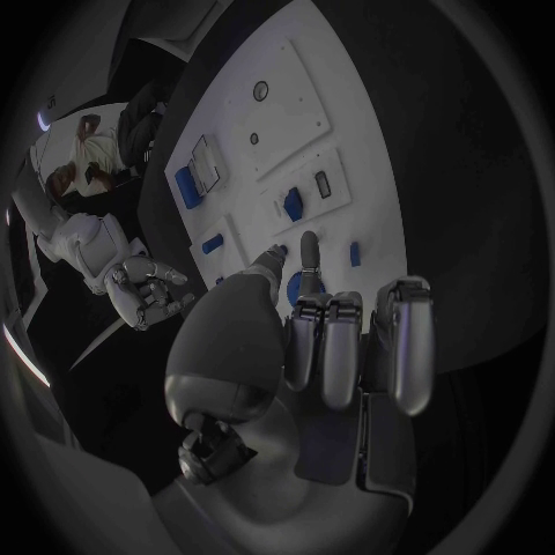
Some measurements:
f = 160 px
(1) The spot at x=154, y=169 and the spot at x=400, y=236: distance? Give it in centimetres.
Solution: They're about 55.6 cm apart.
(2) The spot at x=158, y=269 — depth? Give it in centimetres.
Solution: Around 23.3 cm.
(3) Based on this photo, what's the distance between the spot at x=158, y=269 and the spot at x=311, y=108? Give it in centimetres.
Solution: My estimate is 30.3 cm.
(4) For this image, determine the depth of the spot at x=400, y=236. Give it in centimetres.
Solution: 14.7 cm, roughly.
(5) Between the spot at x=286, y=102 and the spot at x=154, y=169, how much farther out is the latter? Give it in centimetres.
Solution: Approximately 17.8 cm.
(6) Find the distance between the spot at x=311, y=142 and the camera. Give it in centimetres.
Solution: Around 14.8 cm.
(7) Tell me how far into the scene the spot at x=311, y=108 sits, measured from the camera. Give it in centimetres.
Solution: Close to 12.9 cm.
